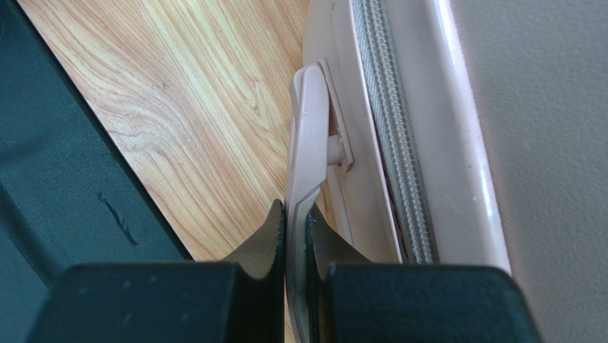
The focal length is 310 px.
How far does the pink carry handle at column 308, row 135 lie from the point of view of this shot, in metres? Answer: Roughly 0.116 metres from the viewpoint.
Find which of the point at column 301, row 219 and the point at column 111, row 113 lies farther from the camera. Answer: Looks like the point at column 111, row 113.
From the viewpoint of this shot, is the point at column 51, row 279 under 0.3 metres away? (Y/N) Answer: Y
Find the real distance, not the image one, between the pink carry handle at column 308, row 135 and the point at column 188, row 326. Measure in metres. Answer: 0.092 metres or so.
Depth reading at the point at column 208, row 236, in metres? Answer: Estimated at 0.185 metres.
The point at column 235, row 86 — depth, in metres? Answer: Approximately 0.194 metres.
